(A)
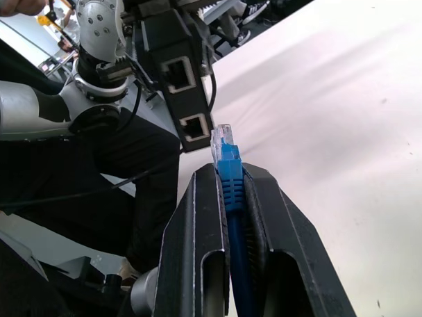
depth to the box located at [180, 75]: 4.9 inches
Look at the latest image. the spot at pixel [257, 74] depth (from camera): 16.5 inches
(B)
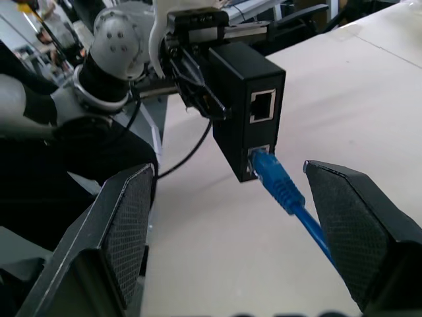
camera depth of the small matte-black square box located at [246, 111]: 5.0 inches
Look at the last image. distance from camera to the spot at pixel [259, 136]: 5.4 inches
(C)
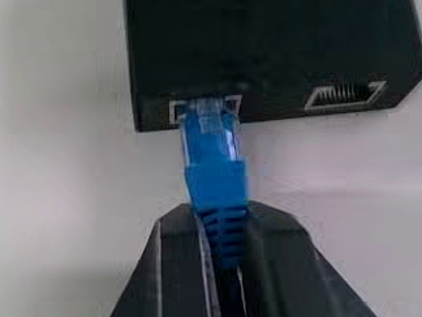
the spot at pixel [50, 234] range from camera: 4.3 inches
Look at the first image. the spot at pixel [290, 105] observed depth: 12.5 inches
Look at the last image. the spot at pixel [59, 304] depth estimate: 4.1 inches
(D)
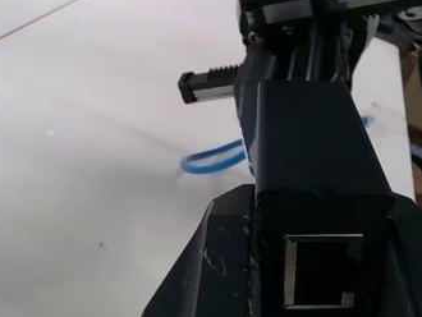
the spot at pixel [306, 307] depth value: 3.0 inches
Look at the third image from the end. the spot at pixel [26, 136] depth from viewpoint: 11.3 inches
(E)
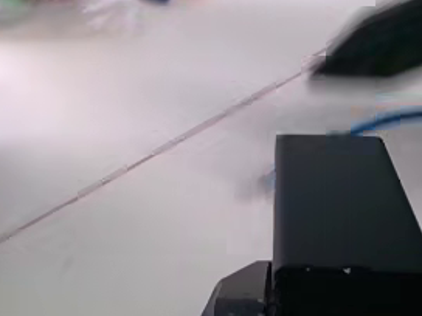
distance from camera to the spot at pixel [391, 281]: 2.7 inches
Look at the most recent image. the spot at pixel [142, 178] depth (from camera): 9.5 inches
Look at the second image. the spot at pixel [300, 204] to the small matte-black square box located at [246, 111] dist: 1.9 inches
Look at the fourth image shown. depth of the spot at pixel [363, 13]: 7.3 inches
